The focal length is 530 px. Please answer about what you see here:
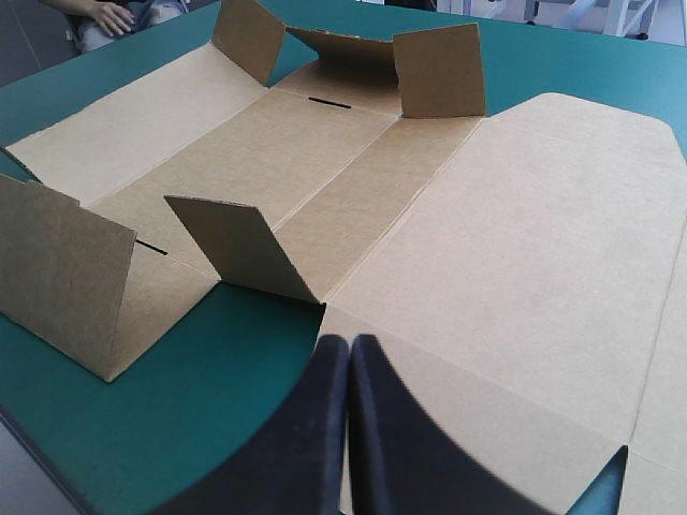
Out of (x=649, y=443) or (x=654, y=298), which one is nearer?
(x=649, y=443)

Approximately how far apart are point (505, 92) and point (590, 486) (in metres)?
0.438

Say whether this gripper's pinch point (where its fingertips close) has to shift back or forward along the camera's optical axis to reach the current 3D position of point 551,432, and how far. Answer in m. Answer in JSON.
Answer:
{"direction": "forward", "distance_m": 0.165}

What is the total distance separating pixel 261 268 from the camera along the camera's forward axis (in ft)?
1.182

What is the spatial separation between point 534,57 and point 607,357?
45.8 cm

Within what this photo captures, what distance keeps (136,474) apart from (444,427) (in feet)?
0.557

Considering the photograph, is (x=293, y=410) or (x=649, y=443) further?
(x=649, y=443)

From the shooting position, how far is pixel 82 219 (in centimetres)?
34.2

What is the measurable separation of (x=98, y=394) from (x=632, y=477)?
1.000 ft

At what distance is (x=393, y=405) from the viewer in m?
0.088

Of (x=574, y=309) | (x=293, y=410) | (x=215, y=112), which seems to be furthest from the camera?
(x=215, y=112)

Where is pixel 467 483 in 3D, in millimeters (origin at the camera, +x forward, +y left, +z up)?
(66, -16, -31)

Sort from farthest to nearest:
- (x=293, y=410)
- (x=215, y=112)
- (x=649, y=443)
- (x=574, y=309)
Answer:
1. (x=215, y=112)
2. (x=574, y=309)
3. (x=649, y=443)
4. (x=293, y=410)

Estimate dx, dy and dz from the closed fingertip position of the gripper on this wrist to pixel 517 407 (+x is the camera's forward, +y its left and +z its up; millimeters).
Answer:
(178, -97, -66)

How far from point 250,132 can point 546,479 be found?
1.413 feet

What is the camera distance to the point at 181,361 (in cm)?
34.7

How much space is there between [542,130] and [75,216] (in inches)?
16.59

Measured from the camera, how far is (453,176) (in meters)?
0.477

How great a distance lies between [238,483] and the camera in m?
0.065

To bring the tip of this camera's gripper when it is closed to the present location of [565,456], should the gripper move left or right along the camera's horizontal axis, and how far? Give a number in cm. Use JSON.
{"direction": "right", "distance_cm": 11.4}

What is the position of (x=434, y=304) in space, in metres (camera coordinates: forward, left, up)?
(0.363, -0.063, -0.049)

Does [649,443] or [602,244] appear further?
[602,244]

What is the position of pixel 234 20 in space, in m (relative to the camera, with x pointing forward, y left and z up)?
(0.631, 0.128, 0.251)

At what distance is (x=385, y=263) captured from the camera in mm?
396

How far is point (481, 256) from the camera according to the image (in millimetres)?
395

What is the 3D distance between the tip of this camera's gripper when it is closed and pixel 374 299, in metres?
0.248

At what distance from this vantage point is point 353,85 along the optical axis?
25.26 inches
